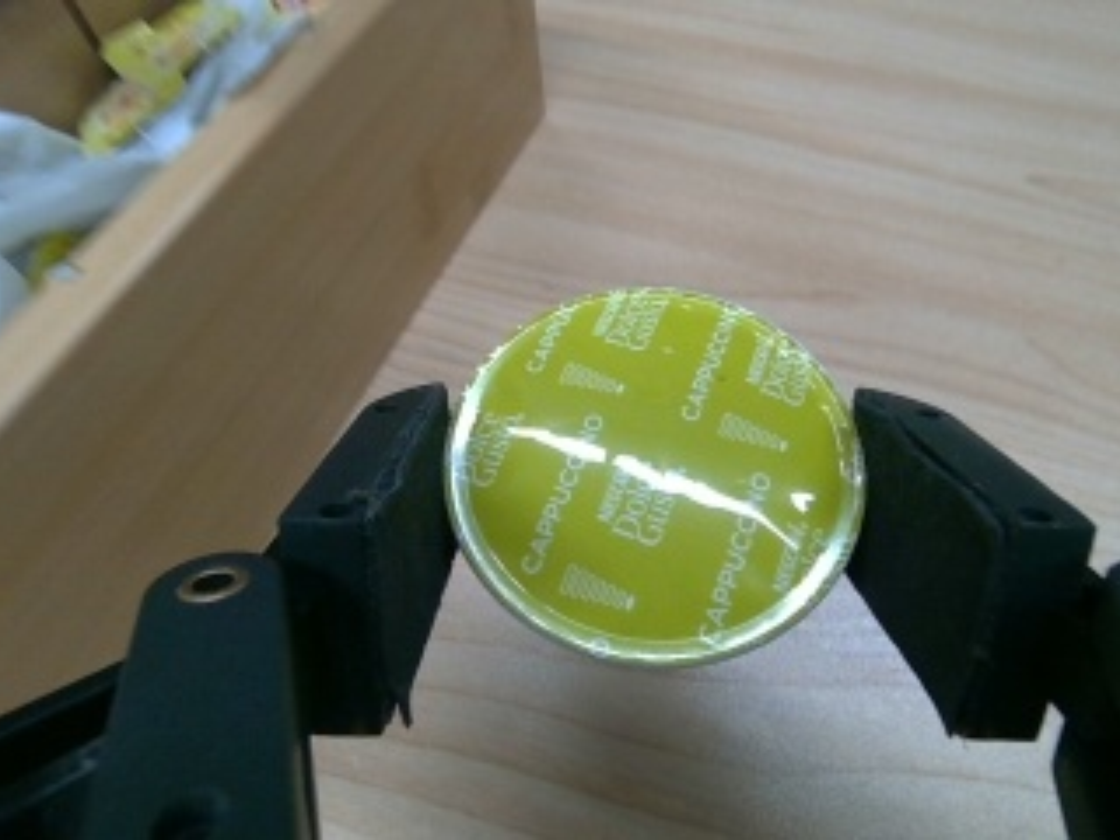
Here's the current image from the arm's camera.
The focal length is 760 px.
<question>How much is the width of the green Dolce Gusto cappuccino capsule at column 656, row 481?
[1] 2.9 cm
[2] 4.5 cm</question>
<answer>2</answer>
